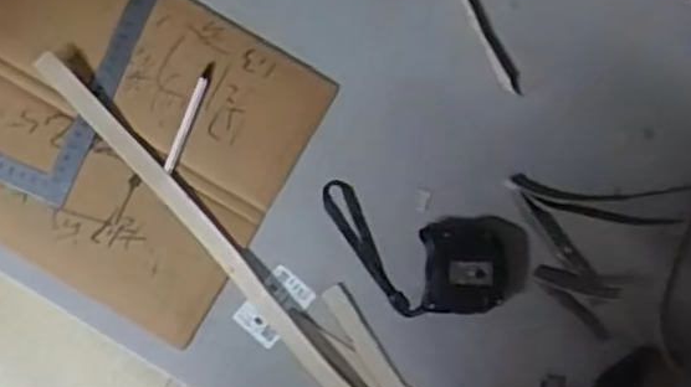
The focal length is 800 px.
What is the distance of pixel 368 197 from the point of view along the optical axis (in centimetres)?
67.8

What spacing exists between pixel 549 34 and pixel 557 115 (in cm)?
6.7

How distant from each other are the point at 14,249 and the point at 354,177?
0.29 m

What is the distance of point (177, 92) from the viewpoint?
65.9cm

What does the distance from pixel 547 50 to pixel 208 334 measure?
365 mm

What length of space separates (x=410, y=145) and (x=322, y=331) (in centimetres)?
17.2

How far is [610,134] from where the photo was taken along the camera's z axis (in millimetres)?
708

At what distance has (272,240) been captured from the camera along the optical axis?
0.66 metres

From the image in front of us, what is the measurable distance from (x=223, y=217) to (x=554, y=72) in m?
0.30

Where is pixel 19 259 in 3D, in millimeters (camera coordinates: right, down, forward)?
(-271, 55, 640)

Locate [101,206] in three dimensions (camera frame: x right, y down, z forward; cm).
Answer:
(-20.1, 1.1, 64.4)

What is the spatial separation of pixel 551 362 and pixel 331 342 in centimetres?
18.1

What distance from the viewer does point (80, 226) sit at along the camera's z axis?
64.2 cm

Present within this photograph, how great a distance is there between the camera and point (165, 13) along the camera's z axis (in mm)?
666

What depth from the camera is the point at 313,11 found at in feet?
2.30

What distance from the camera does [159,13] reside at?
0.67m

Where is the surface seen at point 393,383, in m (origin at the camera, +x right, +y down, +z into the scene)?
(0.038, 0.157, 0.651)

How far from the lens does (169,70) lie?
66.1 cm
